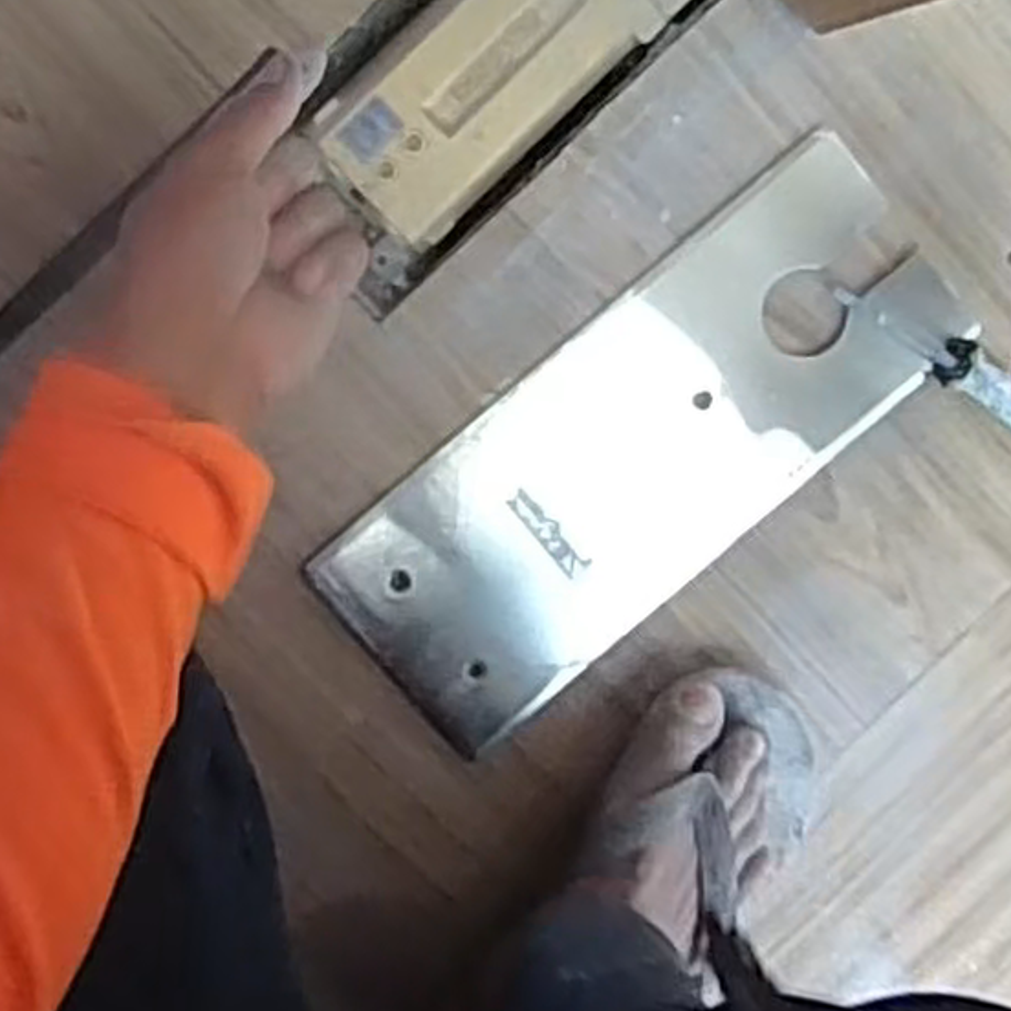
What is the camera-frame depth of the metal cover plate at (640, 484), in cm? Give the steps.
Edge pixels: (380, 673), (903, 237)
Actual size parallel to the image plane ~ 32.6 cm
Size in the image = sqrt((903 - 380)**2 + (673 - 237)**2) = 681 px
Focal length ~ 1320 px
Depth = focal length * actual size / size in the image = 1320 * 32.6 / 681 = 63.2 cm
